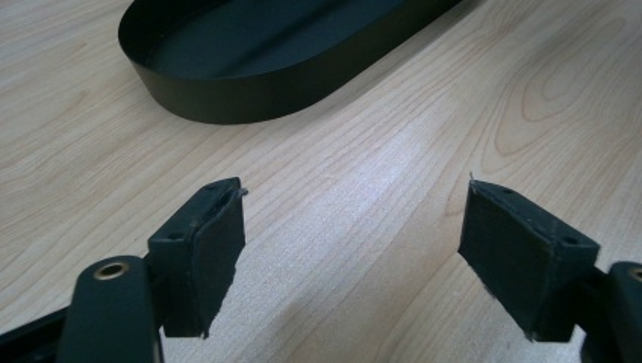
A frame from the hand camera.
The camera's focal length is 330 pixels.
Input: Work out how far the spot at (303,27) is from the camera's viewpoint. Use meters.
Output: Somewhere near 0.234 m.
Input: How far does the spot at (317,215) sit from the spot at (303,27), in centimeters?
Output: They're about 15.3 cm apart.
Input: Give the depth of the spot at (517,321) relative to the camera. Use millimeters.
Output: The depth is 75 mm.
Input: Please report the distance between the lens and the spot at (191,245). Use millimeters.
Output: 68 mm.
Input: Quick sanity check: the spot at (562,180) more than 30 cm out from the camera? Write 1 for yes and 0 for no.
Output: 0
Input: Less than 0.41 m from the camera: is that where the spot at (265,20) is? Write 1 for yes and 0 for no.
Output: 1
